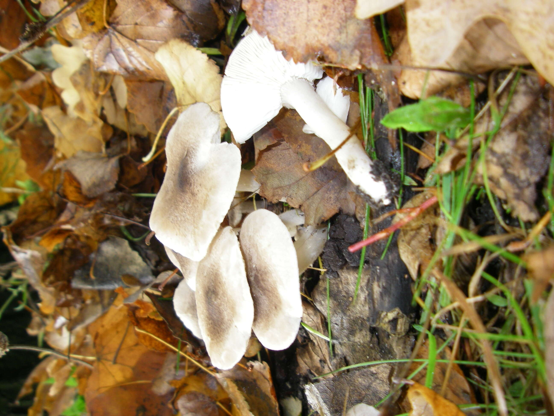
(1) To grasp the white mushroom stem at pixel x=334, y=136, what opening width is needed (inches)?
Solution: The white mushroom stem at pixel x=334, y=136: about 0.4 in.
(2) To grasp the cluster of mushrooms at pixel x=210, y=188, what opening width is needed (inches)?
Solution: The cluster of mushrooms at pixel x=210, y=188: about 3.4 in.
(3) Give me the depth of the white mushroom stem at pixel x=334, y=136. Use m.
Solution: Close to 0.136 m.
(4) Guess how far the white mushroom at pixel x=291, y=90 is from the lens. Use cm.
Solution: The white mushroom at pixel x=291, y=90 sits about 14.2 cm away.
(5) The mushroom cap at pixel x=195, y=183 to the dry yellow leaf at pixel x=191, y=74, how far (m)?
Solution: roughly 0.051 m
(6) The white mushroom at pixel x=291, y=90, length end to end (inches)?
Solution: I'd guess 3.0 in.
